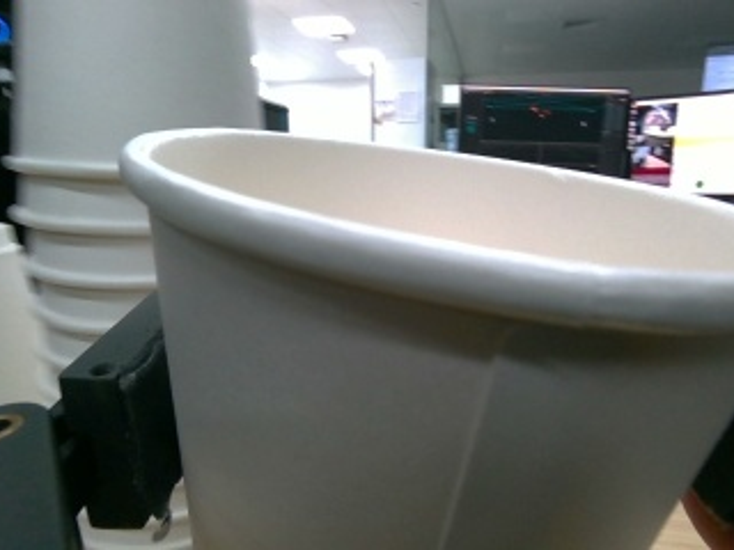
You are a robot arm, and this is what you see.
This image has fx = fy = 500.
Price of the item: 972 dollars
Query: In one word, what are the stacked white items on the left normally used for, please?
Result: Drinking
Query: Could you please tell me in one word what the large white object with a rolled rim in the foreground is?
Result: Cup
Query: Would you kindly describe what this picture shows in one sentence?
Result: A close-up of a white paper cup beside a dark gripper part, with a stack of similar cups on the left and lit screens in a room behind.
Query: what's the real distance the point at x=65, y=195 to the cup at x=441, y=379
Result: 14.6 centimetres.
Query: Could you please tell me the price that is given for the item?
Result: 972 dollars
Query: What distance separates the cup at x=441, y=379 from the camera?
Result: 4.3 centimetres.
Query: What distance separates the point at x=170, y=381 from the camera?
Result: 6.5 centimetres.
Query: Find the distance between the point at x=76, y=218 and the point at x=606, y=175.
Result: 194.9 centimetres.
